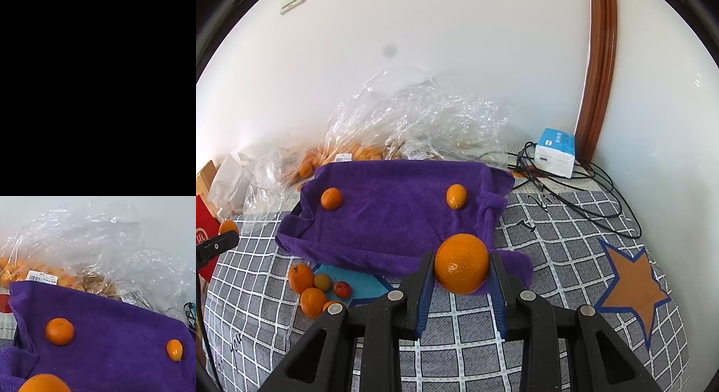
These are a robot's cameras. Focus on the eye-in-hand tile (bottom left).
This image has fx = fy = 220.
| less depth (the point at (96, 359) vs the point at (29, 389)) | point at (29, 389) |
| the point at (125, 301) camera range (meters) | 0.434 |
| the point at (11, 224) distance from viewpoint (meters) | 0.416 |
| direct distance the point at (77, 377)–the point at (29, 389) (meters) | 0.183 |
| the point at (77, 377)/the point at (0, 388) farther from lens | point at (77, 377) |
| the point at (75, 246) camera range (meters) | 0.441 |
| the point at (75, 246) distance from the point at (125, 301) (meters) | 0.150 |
